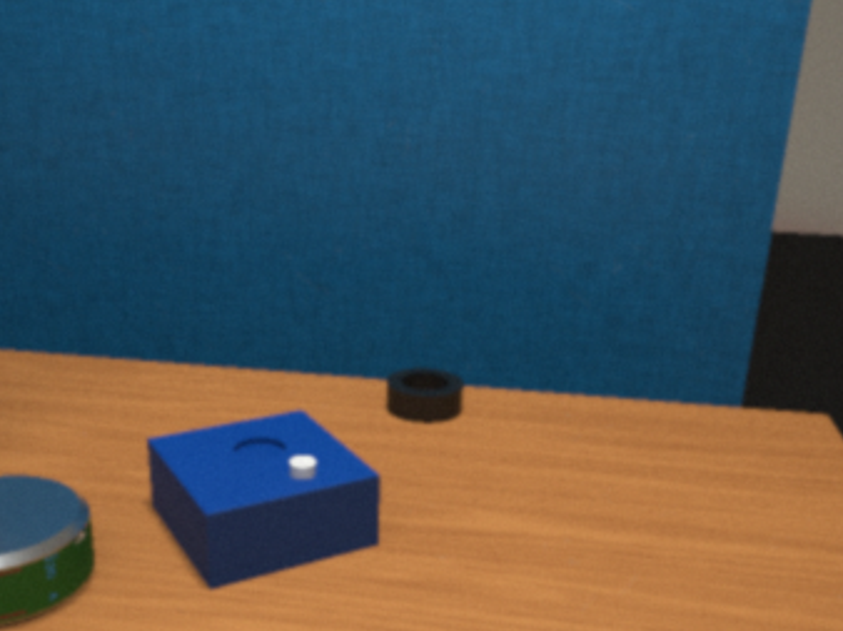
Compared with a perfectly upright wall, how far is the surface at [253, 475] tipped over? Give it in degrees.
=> 90
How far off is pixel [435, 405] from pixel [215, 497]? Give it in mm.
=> 214
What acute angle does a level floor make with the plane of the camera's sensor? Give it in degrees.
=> 73
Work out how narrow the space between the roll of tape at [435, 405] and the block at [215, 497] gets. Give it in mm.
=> 98
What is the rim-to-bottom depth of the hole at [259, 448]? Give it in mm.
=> 3
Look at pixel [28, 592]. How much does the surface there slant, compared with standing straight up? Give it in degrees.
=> 0
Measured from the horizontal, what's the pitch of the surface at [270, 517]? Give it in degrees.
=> 90
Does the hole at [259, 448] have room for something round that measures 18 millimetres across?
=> Yes
